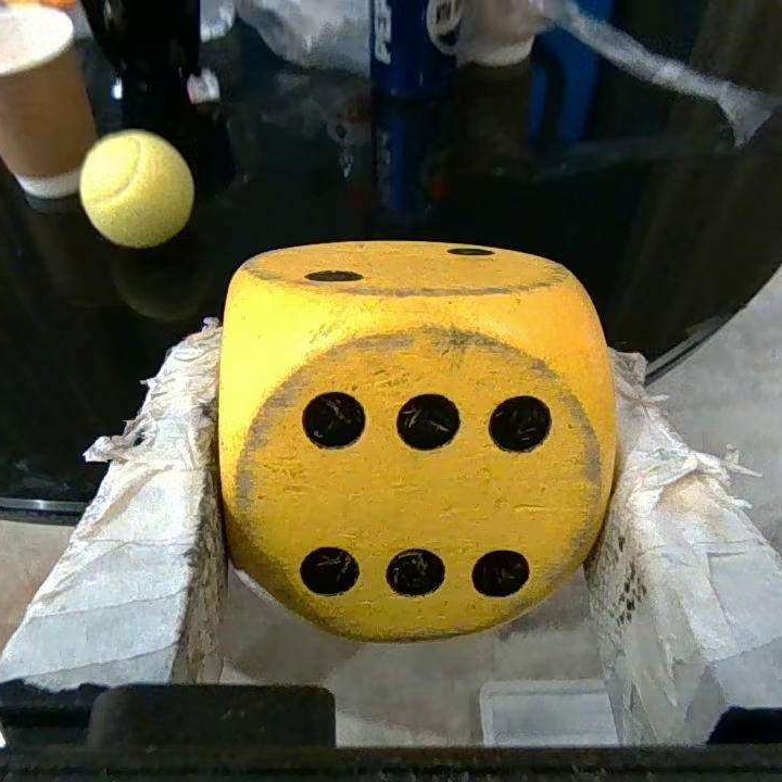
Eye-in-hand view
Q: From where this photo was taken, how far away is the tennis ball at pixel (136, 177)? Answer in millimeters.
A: 390 mm.
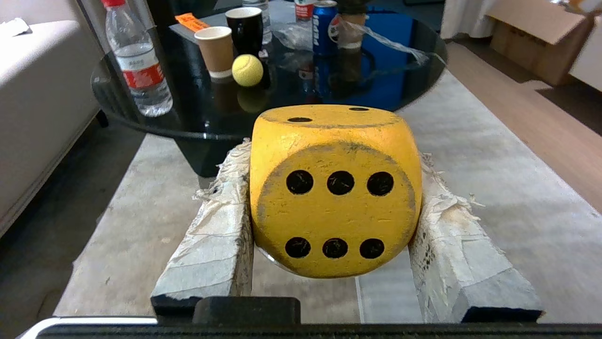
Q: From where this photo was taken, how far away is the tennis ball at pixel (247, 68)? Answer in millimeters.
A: 621 mm.
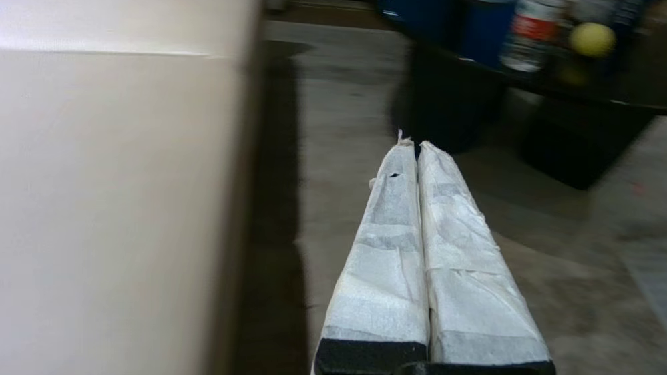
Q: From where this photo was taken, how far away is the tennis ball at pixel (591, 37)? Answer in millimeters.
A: 841 mm.
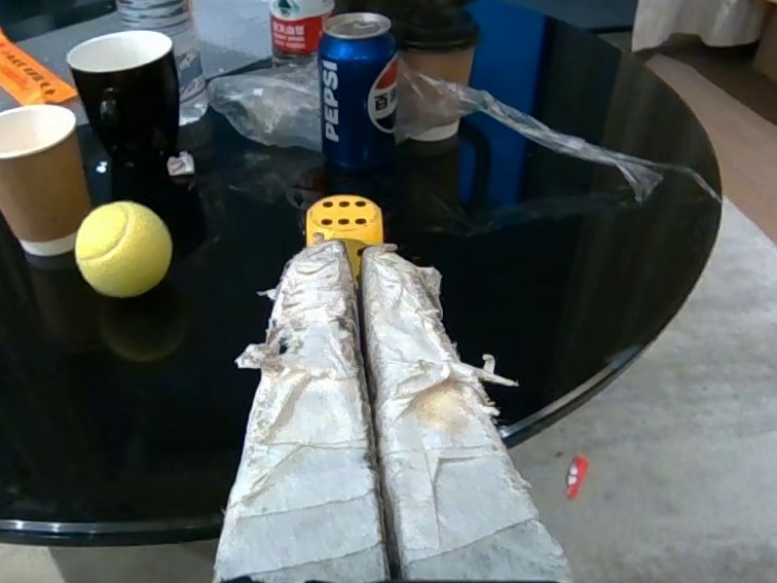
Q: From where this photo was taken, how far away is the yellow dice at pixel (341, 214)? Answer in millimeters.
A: 444 mm.
